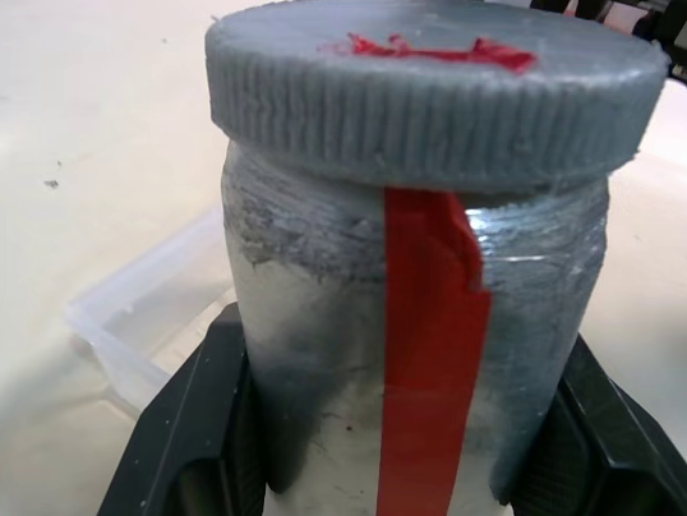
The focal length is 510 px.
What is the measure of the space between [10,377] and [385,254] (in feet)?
0.611

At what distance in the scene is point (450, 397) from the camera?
57 millimetres

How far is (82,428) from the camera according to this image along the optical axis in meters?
0.169

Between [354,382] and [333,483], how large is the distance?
0.058 feet

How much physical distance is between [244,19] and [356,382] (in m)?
0.046

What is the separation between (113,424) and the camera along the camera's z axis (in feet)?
0.563

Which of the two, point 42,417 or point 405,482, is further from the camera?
point 42,417

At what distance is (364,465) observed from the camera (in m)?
0.062

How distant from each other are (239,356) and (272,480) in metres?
0.021

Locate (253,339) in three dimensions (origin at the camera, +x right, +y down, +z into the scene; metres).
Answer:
(-0.012, 0.010, 0.064)

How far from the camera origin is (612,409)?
0.063 meters

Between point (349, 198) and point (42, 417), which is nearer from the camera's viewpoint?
point (349, 198)

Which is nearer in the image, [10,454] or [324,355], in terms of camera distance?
[324,355]

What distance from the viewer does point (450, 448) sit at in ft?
0.196

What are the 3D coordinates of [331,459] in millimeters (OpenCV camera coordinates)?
(-2, 26, 63)

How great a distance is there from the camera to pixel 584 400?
6.4 cm

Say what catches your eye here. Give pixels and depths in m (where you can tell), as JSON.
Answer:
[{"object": "clear box", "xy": [138, 340]}, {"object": "jar", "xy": [317, 391], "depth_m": 0.060}, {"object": "grey ribbed lid", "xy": [434, 86]}]

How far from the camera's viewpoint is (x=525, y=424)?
63 millimetres
